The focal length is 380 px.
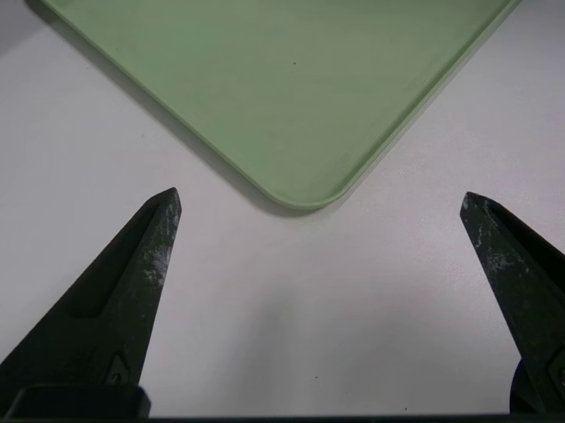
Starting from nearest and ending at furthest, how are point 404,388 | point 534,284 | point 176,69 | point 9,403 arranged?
1. point 9,403
2. point 534,284
3. point 404,388
4. point 176,69

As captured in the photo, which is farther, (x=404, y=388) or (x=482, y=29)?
(x=482, y=29)

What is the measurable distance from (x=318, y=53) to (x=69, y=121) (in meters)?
0.171

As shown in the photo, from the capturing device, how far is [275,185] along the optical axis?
0.233 metres

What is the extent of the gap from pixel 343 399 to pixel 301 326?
4.4cm

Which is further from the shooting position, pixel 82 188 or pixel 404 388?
pixel 82 188

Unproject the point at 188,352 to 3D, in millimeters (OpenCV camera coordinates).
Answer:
(-50, 75, 203)

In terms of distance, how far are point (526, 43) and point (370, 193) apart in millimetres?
187

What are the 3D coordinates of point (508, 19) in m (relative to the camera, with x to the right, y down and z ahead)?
(0.180, -0.153, 0.295)

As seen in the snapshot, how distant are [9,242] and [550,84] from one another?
1.239 feet

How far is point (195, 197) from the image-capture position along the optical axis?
0.755 feet

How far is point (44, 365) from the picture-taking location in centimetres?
6.6

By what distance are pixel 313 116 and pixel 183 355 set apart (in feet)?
0.541

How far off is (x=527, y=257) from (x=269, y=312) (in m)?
0.147

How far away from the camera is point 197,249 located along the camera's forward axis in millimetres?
220

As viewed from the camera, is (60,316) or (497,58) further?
(497,58)

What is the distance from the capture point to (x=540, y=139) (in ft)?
0.859

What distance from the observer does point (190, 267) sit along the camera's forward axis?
8.53 inches

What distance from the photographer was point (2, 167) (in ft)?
0.745

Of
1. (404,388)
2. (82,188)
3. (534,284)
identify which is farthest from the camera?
(82,188)

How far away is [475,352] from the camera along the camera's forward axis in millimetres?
213

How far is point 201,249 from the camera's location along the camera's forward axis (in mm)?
220

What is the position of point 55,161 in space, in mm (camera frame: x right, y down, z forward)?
(-136, -30, 231)
